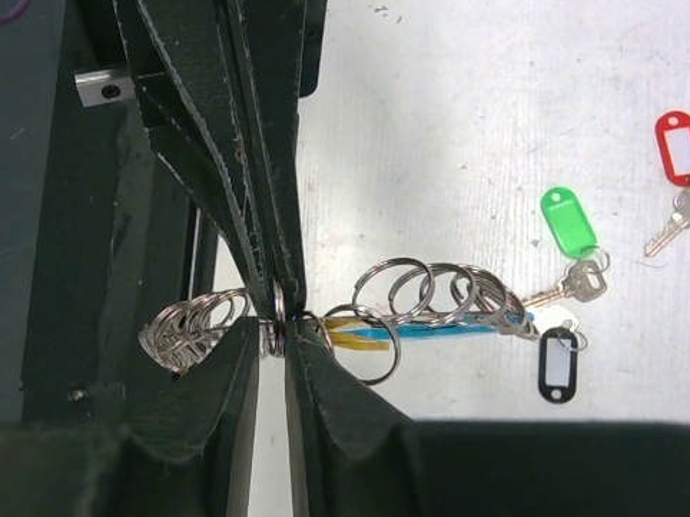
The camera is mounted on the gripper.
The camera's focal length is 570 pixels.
(1) As the camera sees it, are both 'the gripper isn't right of the red-tagged key @ <682, 151>' and 'the red-tagged key @ <682, 151> isn't left of the gripper' true?
A. no
B. yes
Solution: B
(2) Is it accurate to tell a viewer of this photo that the red-tagged key @ <682, 151> sits on the left side of the green-tagged key @ <570, 222>?
A. no
B. yes
Solution: A
(3) In the camera's view, would moving the gripper a little to the right bring it sideways nearer to the green-tagged key @ <570, 222>?
A. yes
B. no
Solution: A
